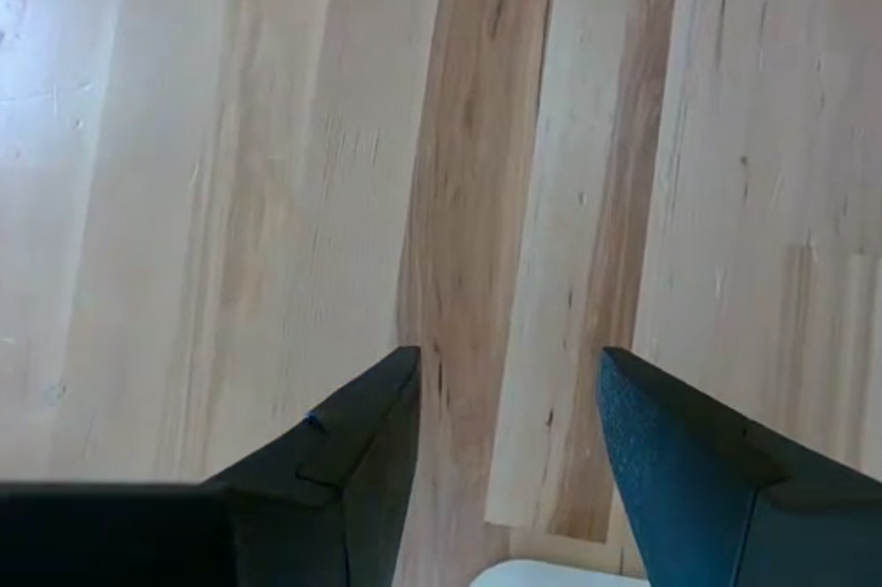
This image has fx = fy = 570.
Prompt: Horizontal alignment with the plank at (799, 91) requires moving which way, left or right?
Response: right

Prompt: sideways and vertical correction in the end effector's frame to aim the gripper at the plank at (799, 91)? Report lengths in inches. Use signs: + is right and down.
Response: [4.2, -1.9]

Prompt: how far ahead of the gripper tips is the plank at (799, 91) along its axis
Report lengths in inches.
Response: 4.5

